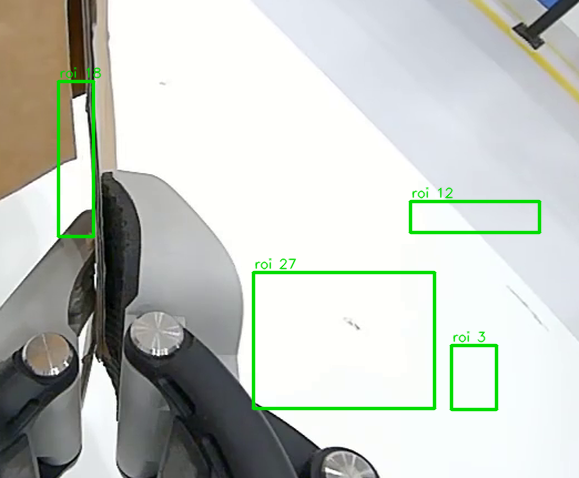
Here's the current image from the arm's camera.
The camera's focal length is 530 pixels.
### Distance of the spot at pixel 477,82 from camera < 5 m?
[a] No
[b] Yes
[b] Yes

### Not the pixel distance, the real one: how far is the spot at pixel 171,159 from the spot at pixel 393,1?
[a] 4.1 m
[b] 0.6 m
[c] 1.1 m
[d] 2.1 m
[d] 2.1 m

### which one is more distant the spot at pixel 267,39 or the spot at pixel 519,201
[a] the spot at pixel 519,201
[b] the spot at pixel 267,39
[a] the spot at pixel 519,201

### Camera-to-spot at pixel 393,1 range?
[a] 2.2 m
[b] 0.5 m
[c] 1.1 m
[a] 2.2 m

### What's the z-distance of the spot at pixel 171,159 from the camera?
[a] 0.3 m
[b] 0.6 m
[a] 0.3 m

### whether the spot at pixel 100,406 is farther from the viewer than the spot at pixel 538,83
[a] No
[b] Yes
[a] No

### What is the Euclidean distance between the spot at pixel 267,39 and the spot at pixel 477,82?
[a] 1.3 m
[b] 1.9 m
[b] 1.9 m

